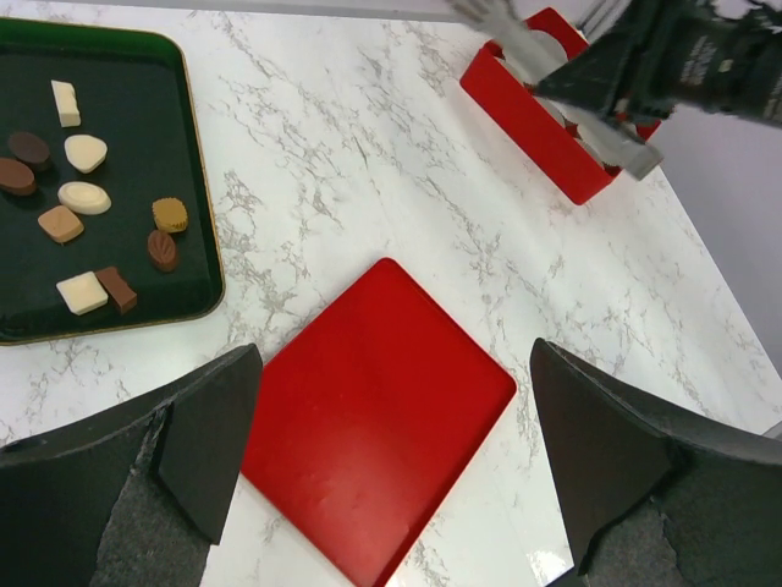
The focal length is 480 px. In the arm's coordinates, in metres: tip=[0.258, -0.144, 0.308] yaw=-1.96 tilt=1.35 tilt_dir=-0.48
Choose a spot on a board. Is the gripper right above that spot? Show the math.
Board: at (367, 428)
Where the gripper would land: (273, 461)
Gap right in the picture ≈ 0.081 m
Gap up in the picture ≈ 0.031 m
Picture right, in the arm's axes = (cos(yaw), sin(yaw)) = (cos(-1.96), sin(-1.96)) = (-0.379, -0.925)
Picture up, in the arm's axes = (-sin(yaw), cos(yaw)) = (0.925, -0.379)
Move = gap right × picture right + gap up × picture up = 0.081 × (-0.379, -0.925) + 0.031 × (0.925, -0.379) = (-0.002, -0.087) m
New position = tip + move = (0.258, -0.144) + (-0.002, -0.087) = (0.256, -0.231) m
Length of the move = √((-0.002)² + (-0.087)²) = 0.087 m
Lined up (within 0.02 m)? 0.087 ≥ 0.02, so no
